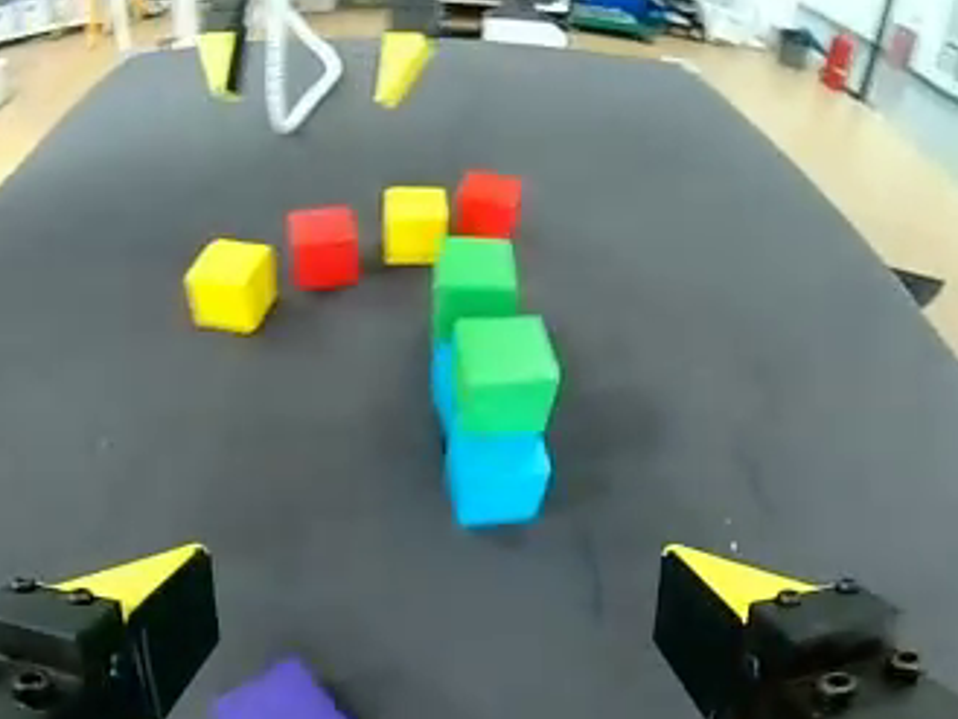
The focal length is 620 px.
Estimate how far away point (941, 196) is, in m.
2.438
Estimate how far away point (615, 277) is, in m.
0.333
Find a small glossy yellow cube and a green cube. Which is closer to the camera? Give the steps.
Small glossy yellow cube: at (417, 213), depth: about 31.3 cm
Green cube: at (508, 374), depth: about 19.2 cm
Compare the depths: 19.2 < 31.3
Closer to the camera: green cube
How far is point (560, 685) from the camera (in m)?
0.174
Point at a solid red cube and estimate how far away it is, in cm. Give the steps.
Location: (327, 260)
Endpoints: (320, 207), (327, 286)
Size in pixels = sqrt((327 - 320)^2 + (286 - 207)^2) = 79 px
Actual size: about 4.0 cm
Distance from the camera = focal length * actual size / size in pixels = 620 * 4.0 / 79 = 31.4 cm
